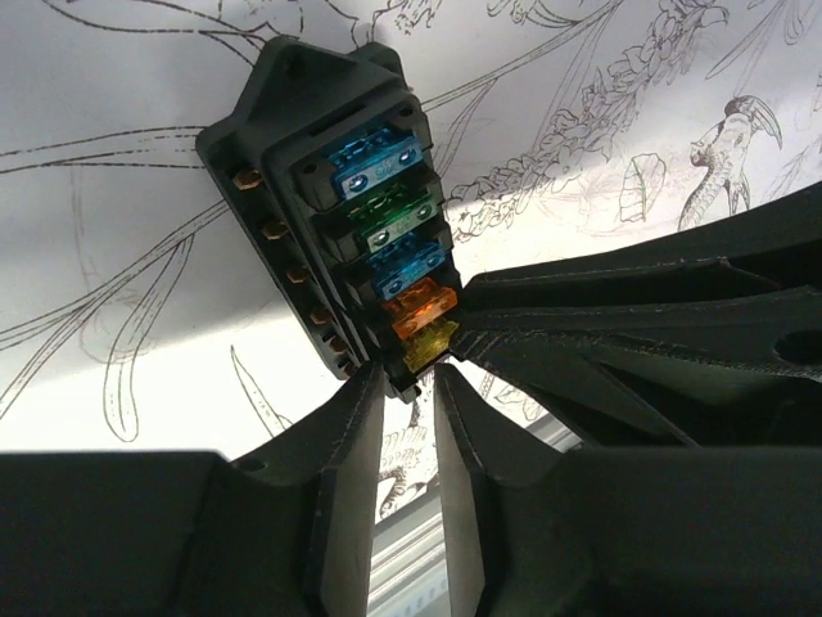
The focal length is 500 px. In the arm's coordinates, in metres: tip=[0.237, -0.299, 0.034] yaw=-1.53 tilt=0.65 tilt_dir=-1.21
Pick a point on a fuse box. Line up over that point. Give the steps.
Fuse box: pixel (337, 194)
Going straight down, the gripper lands at: (390, 370)
Gap right in the image: about -0.013 m
Gap up in the image: about 0.062 m
Image right, in the arm's axes = (cos(yaw), sin(yaw)) = (cos(-1.53), sin(-1.53)) = (0.041, -0.999)
Image up, in the arm's axes = (-sin(yaw), cos(yaw)) = (0.999, 0.041)
Move = gap right * image right + gap up * image up = -0.013 * (0.041, -0.999) + 0.062 * (0.999, 0.041) = (0.061, 0.016) m
Goal = tip + move = (0.237, -0.299) + (0.061, 0.016) = (0.298, -0.283) m
Distance to move = sqrt(0.061^2 + 0.016^2) = 0.063 m
Already lined up (within 0.02 m)? 0.063 >= 0.02, so no
